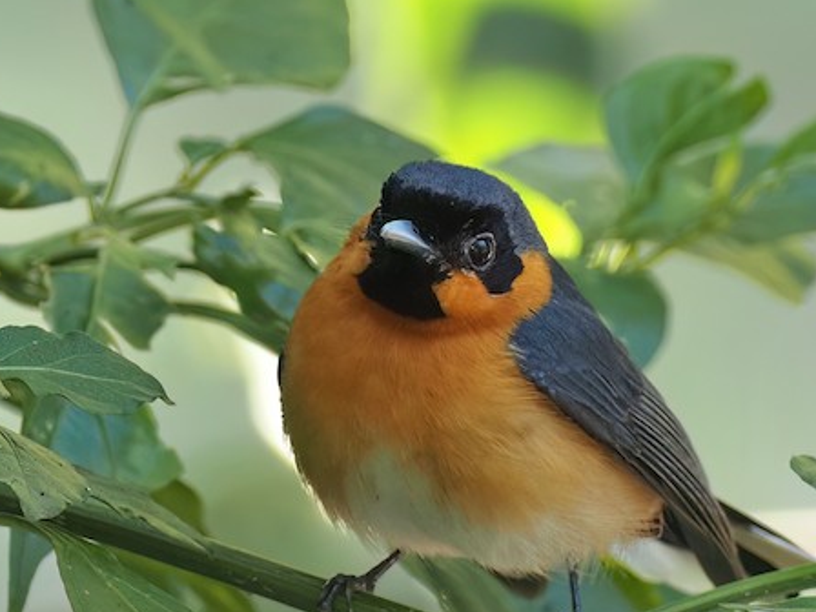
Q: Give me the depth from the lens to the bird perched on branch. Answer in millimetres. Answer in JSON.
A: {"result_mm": 554}
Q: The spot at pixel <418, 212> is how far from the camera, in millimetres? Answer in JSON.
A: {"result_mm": 552}
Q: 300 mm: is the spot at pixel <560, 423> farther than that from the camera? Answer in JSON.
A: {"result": true}
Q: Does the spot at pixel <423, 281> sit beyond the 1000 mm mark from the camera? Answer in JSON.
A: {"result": false}
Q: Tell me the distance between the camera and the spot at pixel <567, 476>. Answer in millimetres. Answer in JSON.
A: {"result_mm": 552}
